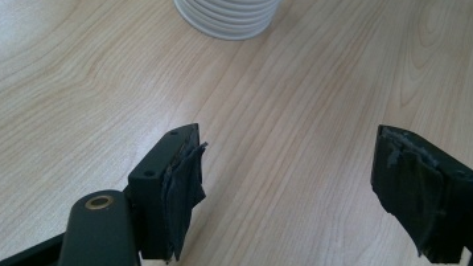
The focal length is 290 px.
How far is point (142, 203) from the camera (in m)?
0.07
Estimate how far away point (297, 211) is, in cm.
16.1
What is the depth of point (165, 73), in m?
0.17
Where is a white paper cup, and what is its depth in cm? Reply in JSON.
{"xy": [229, 8], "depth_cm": 17.2}
